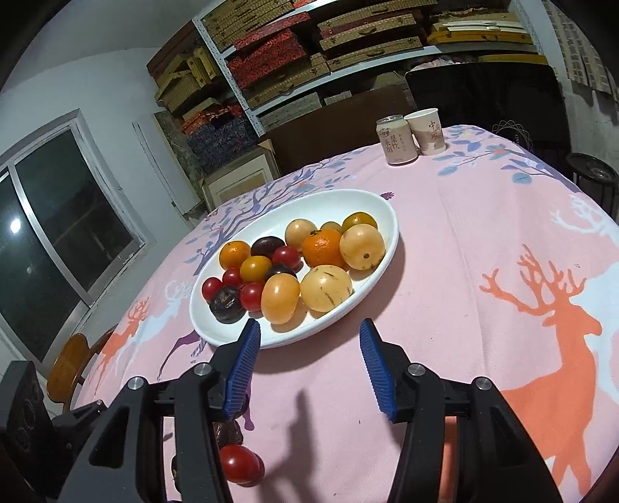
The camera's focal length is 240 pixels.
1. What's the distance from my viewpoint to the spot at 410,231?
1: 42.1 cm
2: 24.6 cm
2
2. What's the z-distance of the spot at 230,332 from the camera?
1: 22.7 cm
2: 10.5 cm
1
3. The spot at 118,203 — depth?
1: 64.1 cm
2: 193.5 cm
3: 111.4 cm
3
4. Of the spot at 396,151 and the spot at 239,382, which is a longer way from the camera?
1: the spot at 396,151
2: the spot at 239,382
1
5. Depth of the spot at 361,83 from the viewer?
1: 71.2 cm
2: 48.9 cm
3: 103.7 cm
3
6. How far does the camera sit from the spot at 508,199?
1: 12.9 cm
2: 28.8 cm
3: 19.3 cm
3
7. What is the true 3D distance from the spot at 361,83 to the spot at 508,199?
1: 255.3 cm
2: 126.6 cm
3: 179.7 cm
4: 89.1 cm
2
